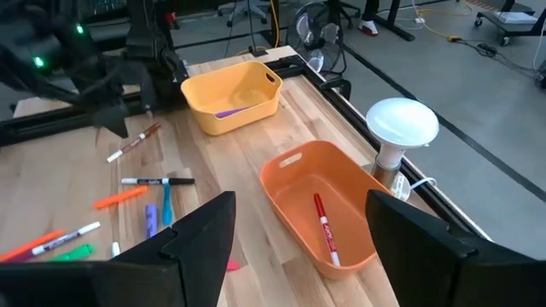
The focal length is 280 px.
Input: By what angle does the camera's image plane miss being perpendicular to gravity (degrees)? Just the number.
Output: 45
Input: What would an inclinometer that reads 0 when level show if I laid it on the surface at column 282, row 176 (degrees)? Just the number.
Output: 83
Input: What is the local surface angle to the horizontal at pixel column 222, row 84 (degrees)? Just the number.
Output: 86
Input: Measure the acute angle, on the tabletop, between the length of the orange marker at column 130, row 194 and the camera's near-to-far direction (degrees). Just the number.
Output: 66
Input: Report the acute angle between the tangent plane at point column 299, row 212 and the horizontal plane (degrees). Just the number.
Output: 1
